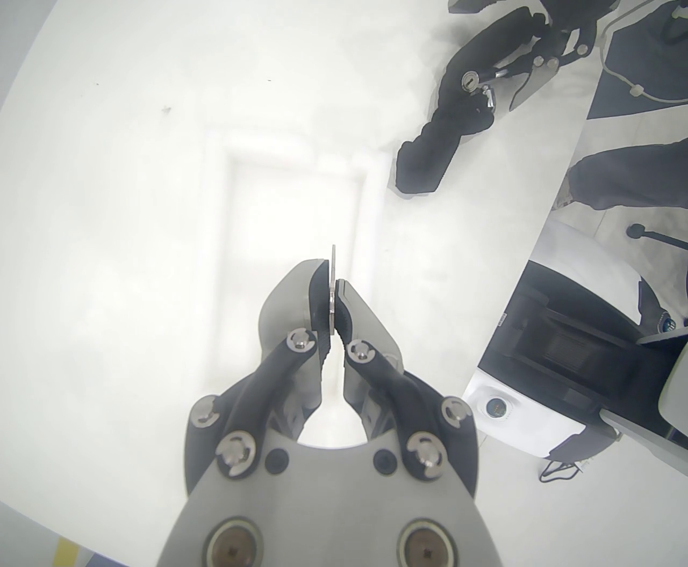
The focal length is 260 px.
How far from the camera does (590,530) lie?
114.7 cm

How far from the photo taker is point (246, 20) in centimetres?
24.4

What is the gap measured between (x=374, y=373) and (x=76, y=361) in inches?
13.48

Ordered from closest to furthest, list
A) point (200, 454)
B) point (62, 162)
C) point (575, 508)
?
1. point (200, 454)
2. point (62, 162)
3. point (575, 508)

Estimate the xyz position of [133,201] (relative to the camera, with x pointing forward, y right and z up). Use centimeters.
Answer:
(25.1, -20.3, 8.2)

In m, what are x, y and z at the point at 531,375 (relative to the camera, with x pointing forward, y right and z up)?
(0.651, 0.519, -0.243)

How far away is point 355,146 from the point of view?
26.3cm

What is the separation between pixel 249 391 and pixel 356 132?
0.269m

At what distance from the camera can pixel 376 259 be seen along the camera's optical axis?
276 mm

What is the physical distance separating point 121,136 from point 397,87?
0.288 metres

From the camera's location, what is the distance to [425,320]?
0.284m

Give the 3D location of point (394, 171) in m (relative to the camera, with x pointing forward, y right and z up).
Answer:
(0.269, 0.063, 0.118)

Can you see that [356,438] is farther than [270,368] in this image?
Yes

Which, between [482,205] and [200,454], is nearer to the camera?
[200,454]

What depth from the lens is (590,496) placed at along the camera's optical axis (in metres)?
1.114

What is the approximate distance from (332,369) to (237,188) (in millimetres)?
212

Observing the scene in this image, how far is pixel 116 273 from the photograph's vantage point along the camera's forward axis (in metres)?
0.255

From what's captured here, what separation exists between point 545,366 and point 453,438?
80.7 cm

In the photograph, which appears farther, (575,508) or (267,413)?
(575,508)

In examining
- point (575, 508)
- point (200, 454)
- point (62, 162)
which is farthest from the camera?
point (575, 508)

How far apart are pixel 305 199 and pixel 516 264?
246 mm

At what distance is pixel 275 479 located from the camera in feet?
0.186

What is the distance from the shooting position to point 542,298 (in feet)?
2.247
